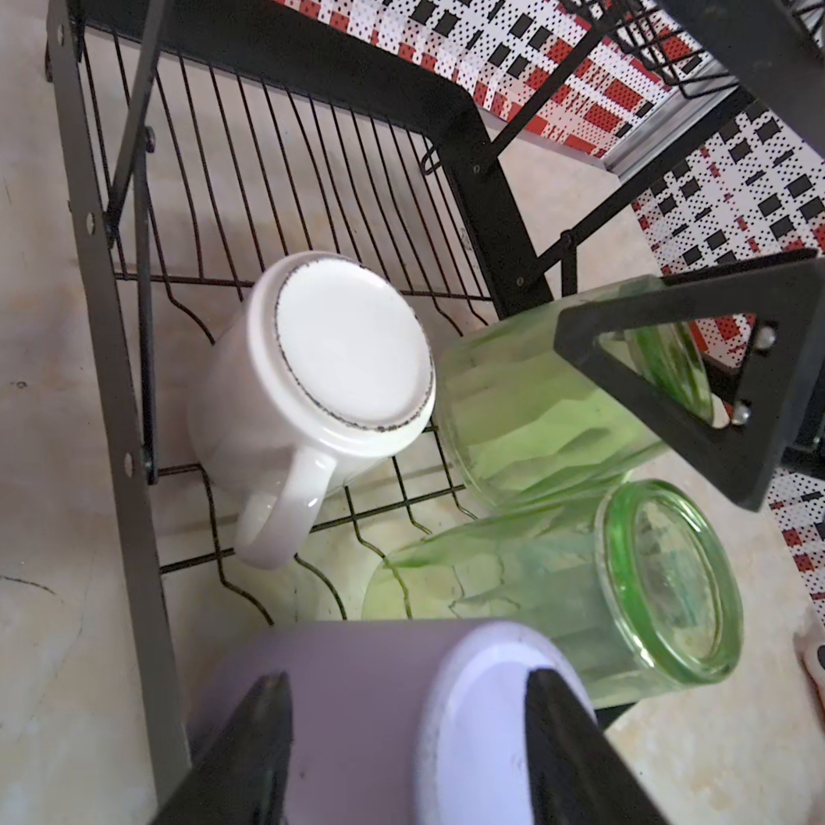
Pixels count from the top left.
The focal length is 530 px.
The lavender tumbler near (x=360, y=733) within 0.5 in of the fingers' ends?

no

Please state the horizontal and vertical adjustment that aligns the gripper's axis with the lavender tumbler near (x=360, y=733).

left by 0.4 in and down by 1.1 in

